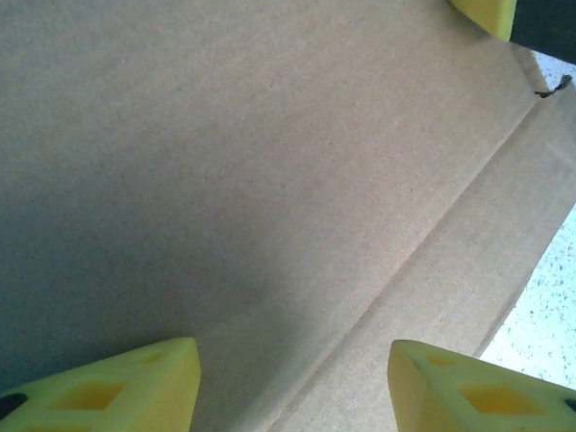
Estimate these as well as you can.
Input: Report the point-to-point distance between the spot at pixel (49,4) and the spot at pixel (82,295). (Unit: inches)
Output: 2.6 inches
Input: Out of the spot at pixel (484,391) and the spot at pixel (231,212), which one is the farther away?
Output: the spot at pixel (231,212)
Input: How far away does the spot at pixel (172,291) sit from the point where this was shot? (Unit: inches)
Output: 3.8 inches
